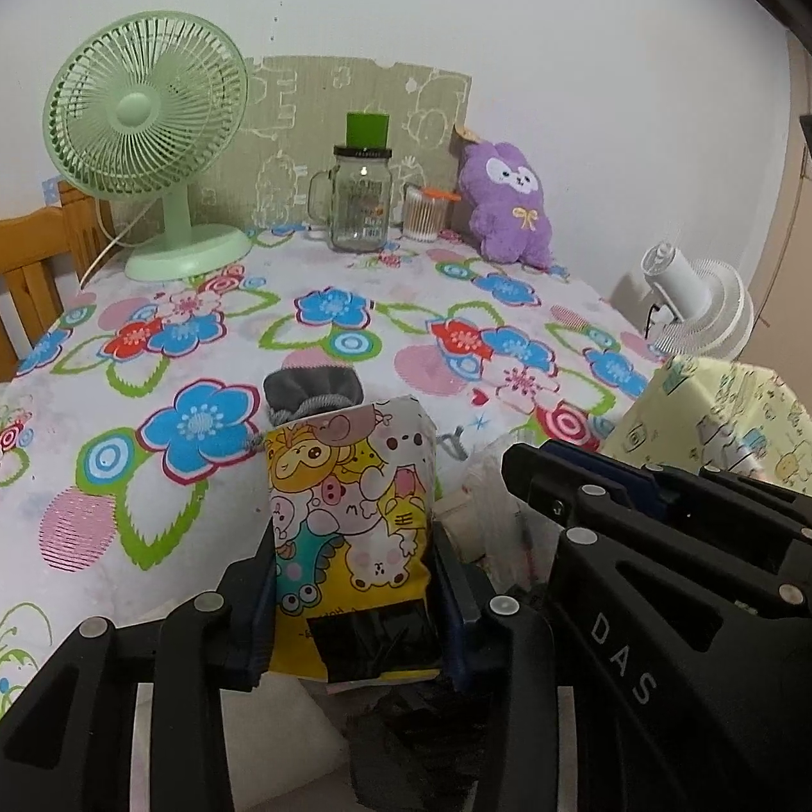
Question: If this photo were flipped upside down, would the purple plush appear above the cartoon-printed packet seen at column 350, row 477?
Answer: No.

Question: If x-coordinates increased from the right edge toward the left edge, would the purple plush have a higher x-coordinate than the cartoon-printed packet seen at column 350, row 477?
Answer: No.

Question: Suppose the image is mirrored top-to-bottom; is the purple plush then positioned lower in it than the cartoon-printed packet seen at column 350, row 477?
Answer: Yes.

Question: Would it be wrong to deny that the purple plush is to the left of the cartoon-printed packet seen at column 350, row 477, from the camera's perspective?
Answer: No.

